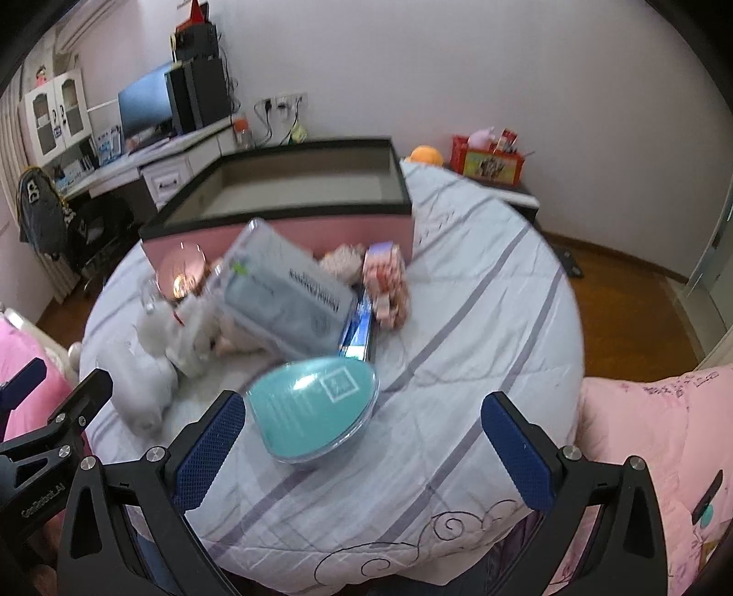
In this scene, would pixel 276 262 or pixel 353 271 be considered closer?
pixel 276 262

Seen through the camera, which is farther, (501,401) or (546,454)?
(501,401)

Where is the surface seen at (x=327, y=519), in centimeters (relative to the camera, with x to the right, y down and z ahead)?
(-1.8, 10.7, 11.9)

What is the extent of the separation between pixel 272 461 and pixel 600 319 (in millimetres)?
1595

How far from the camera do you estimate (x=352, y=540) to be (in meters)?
0.112

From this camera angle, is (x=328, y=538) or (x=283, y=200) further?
(x=283, y=200)

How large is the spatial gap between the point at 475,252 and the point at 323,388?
0.674ft

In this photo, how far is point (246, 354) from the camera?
19.0cm

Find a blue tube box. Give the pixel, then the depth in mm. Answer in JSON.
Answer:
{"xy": [360, 328], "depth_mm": 187}

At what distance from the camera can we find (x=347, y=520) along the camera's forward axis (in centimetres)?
11.8

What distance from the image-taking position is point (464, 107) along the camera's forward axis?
3.416ft

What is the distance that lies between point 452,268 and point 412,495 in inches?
7.44

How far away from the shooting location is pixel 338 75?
39.16 inches

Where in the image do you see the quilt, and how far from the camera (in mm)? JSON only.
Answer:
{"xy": [458, 344], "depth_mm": 190}

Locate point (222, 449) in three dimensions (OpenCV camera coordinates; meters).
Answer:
(-0.050, 0.049, 0.085)

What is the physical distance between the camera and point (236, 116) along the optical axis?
1.097 metres

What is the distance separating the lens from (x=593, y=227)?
1.341 meters

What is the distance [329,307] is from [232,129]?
1.462 meters

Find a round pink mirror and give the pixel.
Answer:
(181, 271)

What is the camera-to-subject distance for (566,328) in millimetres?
194

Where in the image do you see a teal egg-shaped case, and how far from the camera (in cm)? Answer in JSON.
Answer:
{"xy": [316, 408], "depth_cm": 13.0}
